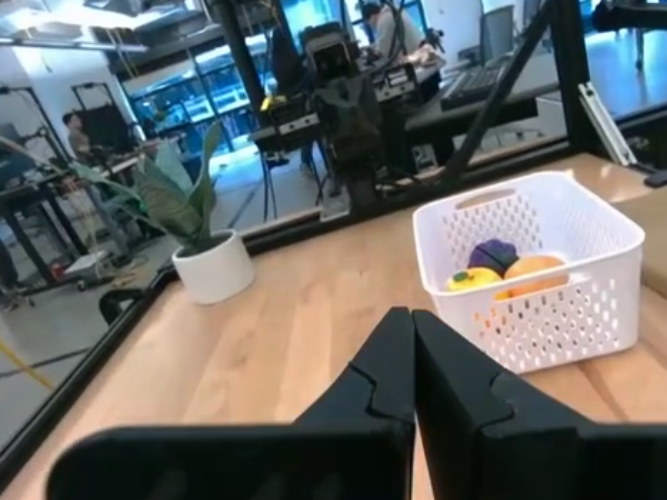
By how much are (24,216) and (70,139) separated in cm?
76.4

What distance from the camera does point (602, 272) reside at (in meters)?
0.286

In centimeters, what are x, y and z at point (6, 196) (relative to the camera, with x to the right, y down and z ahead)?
(-257.4, -42.3, 386.3)

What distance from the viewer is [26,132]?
415.6 cm

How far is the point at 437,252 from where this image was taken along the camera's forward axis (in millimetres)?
483

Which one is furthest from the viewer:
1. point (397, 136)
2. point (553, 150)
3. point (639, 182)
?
point (397, 136)

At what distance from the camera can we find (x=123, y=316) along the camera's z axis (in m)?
0.686

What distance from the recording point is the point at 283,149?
577 millimetres

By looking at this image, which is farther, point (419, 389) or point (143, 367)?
point (143, 367)

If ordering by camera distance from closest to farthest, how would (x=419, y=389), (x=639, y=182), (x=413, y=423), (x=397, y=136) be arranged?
1. (x=413, y=423)
2. (x=419, y=389)
3. (x=639, y=182)
4. (x=397, y=136)

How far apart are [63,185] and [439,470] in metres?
4.491

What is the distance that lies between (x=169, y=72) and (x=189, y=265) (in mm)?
4323

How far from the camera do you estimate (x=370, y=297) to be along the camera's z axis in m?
0.517

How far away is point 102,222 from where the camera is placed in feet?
13.217

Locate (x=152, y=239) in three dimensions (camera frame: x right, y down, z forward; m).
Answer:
(-1.679, -0.100, 4.463)

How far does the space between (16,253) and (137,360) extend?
421.7cm

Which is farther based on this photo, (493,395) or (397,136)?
(397,136)

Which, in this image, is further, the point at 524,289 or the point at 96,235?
the point at 96,235

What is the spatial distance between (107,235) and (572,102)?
405.3cm

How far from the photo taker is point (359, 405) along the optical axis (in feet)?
0.206

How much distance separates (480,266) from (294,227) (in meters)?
0.429

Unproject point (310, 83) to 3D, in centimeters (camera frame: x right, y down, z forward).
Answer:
(-2.7, -20.4, 57.2)

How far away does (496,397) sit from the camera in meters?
0.063
